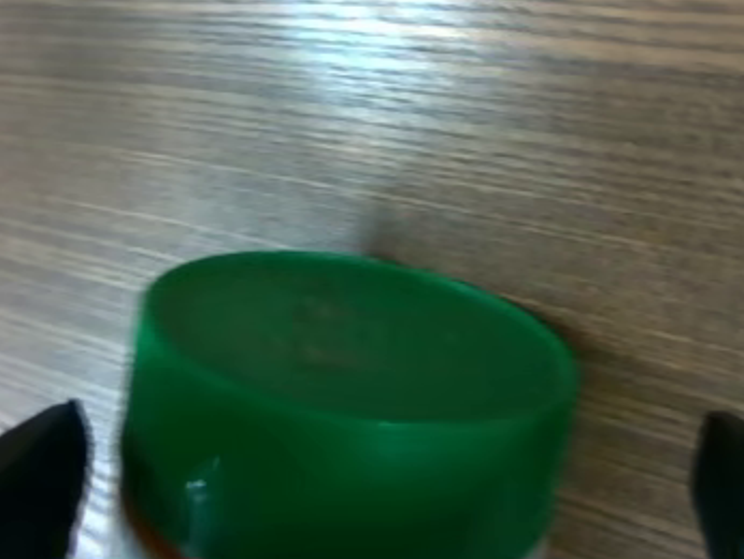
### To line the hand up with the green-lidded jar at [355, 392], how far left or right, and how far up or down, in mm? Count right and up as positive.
[-4, +10]

